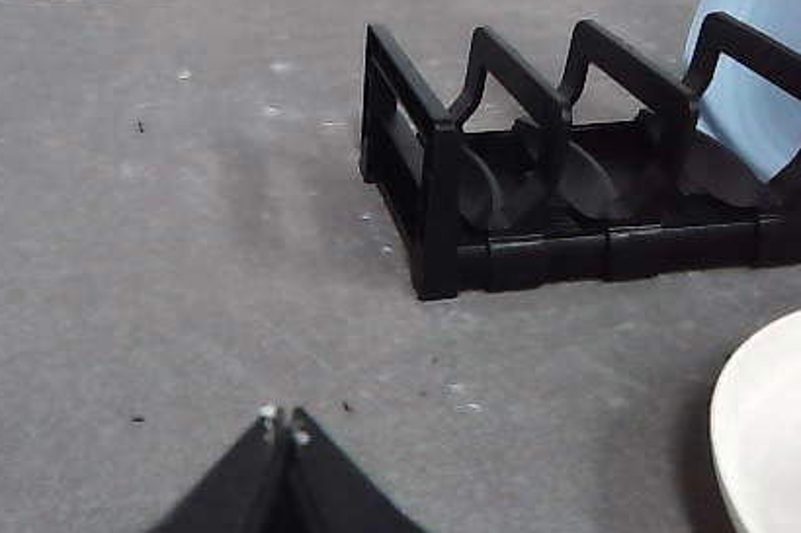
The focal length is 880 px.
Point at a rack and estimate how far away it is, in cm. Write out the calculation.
Position in the image: (532, 204)
Edges: (622, 41), (631, 277)
Size in pixels = sqrt((631 - 622)^2 + (277 - 41)^2) = 236 px
True size: about 10.6 cm
Depth = focal length * true size / size in pixels = 880 * 10.6 / 236 = 39.5 cm
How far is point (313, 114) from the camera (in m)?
0.525
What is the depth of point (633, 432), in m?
0.300
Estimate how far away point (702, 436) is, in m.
0.298
